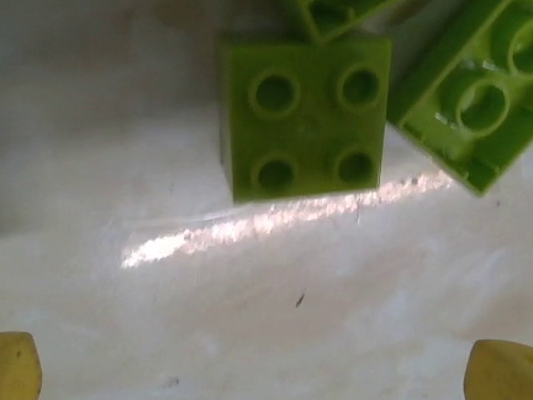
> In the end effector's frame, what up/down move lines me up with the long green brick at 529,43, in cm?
up by 5.3cm
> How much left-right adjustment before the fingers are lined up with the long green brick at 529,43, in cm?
right by 6.1cm
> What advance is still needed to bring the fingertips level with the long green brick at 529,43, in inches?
approx. 1.6in
